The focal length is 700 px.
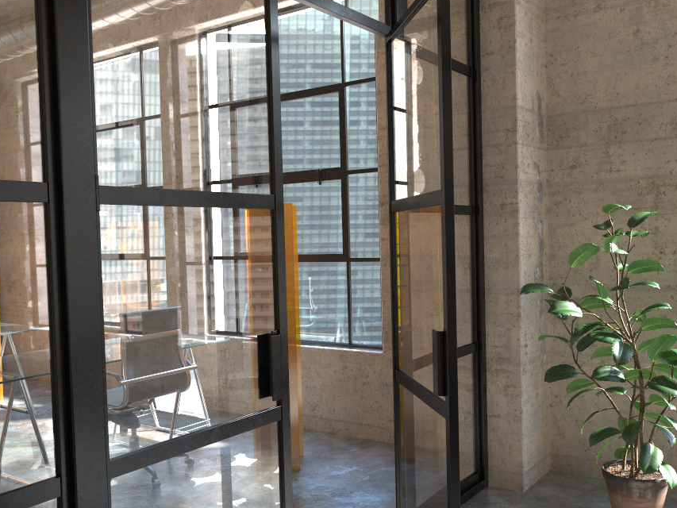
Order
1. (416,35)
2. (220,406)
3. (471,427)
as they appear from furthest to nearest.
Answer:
1. (471,427)
2. (416,35)
3. (220,406)

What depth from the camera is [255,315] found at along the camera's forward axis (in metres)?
2.43

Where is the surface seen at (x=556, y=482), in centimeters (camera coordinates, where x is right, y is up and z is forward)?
(124, -130, 397)

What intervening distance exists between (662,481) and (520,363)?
0.90 meters

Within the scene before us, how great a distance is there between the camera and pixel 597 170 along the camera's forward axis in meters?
3.97

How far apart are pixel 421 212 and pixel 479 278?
1.29 metres

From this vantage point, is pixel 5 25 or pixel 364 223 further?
pixel 364 223

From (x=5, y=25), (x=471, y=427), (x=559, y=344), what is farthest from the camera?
(x=559, y=344)

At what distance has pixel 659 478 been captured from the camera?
333 cm

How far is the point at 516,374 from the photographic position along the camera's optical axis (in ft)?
12.6

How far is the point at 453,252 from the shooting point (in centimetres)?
240

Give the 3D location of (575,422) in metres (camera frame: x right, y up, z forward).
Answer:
(1.39, -0.98, 4.08)

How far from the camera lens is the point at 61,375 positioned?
5.94 feet

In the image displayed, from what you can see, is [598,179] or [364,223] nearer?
[598,179]

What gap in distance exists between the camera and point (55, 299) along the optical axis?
180 cm

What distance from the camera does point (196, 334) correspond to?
2.21 metres

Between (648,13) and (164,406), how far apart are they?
10.7ft

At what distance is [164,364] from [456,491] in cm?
110

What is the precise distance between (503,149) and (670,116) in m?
0.89

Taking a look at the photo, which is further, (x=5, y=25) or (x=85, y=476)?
(x=85, y=476)

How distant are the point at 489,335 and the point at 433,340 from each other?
1.51 m

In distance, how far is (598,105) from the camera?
3959mm

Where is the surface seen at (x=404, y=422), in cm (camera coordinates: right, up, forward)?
(29, -74, 307)
